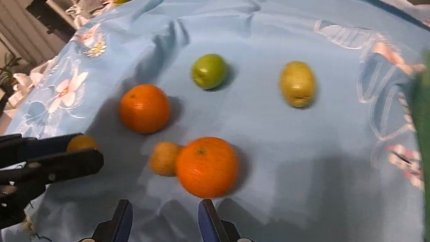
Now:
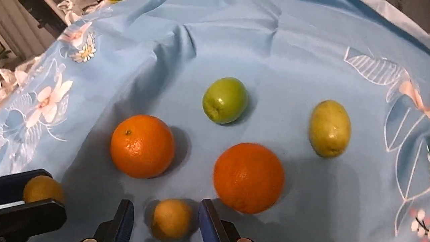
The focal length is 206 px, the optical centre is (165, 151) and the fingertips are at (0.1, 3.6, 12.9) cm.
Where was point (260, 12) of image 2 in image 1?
[243, 1]
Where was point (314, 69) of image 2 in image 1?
[288, 42]
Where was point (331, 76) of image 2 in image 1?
[303, 46]
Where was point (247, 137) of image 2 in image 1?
[229, 98]
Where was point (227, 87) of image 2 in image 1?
[208, 59]
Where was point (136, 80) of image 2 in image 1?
[139, 64]
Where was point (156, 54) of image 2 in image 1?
[154, 43]
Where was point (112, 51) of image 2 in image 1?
[118, 45]
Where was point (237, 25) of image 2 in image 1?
[220, 14]
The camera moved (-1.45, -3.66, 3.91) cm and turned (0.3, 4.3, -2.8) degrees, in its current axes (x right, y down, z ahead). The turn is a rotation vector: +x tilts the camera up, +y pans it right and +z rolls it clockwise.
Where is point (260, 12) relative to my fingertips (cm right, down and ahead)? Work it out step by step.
Same point in image 1: (243, 1)
Lens distortion: significant, but it mostly cancels in the depth
Corrected for the turn = (243, 1) rotated by (-0.3, -4.3, 2.8) degrees = (232, 10)
Disparity in x = 232 − 260 = -28 px
Pixels from centre = 232 − 165 = 67 px
Depth = (focal length × move right − pixels from centre × move ahead) ÷ disparity = (206 × (-1.45) − 67 × 3.91) ÷ (-28) = (-298.7 − 261.97) ÷ (-28) = -560.67 ÷ (-28) = 20.0 cm
Right of the camera ≈ 12.3 cm
Down from the camera ≈ -18.0 cm
From the fingertips = (right, down, depth) − fingertips = (12.3, -18.0, 20.0) − (0.1, 3.6, 12.9) = (12.2, -21.6, 7.1) cm
Would closing now pinch that exact spot? no
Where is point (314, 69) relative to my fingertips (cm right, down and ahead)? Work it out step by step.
Same point in image 1: (288, 42)
Lens distortion: too large to triangulate
Depth by eye ≈ 15.6 cm
Right of the camera ≈ 15.1 cm
Down from the camera ≈ -8.3 cm
From the fingertips = (right, down, depth) − fingertips = (15.1, -8.3, 15.6) − (0.1, 3.6, 12.9) = (15.0, -11.9, 2.7) cm
Would closing now pinch that exact spot? no
